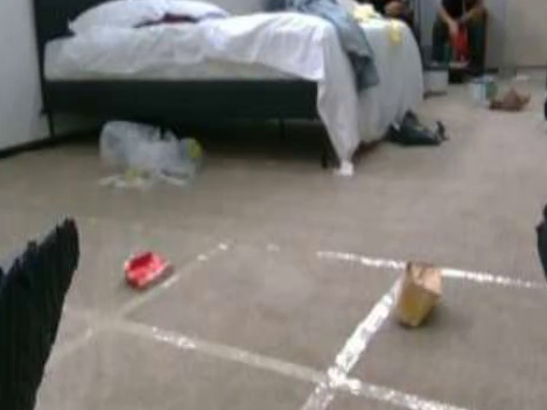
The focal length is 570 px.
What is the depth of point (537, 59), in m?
5.645
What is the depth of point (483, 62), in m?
5.977
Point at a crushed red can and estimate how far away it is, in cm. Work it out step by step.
Pixel: (146, 269)
Endpoints: (126, 279), (165, 260)
Apparent span = √((165 - 126)² + (279 - 260)²) = 43 px
Actual span ≈ 12.6 cm
Depth = focal length · actual span / apparent span = 570 · 12.6 / 43 = 167.0 cm
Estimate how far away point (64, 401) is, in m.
1.129
